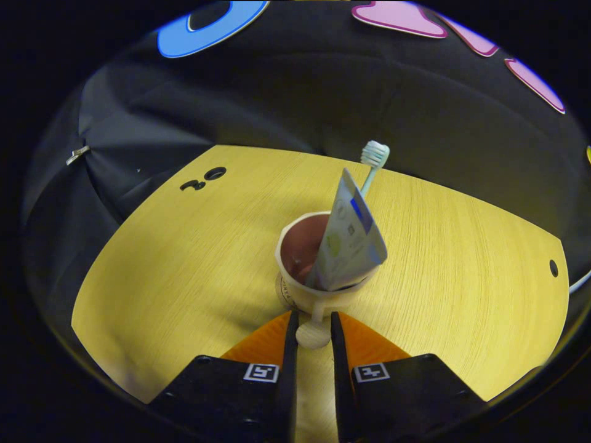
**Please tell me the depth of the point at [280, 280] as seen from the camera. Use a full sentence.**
From where the picture was taken, the point at [280, 280] is about 222 mm away.

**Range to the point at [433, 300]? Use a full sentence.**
As far as I can tell, the point at [433, 300] is 176 mm from the camera.

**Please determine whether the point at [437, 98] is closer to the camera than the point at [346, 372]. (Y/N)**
N

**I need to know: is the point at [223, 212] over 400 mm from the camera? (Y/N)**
N

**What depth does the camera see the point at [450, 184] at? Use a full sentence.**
The camera is separated from the point at [450, 184] by 287 mm.

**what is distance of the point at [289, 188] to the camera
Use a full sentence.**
The distance from the camera to the point at [289, 188] comes out to 326 mm.

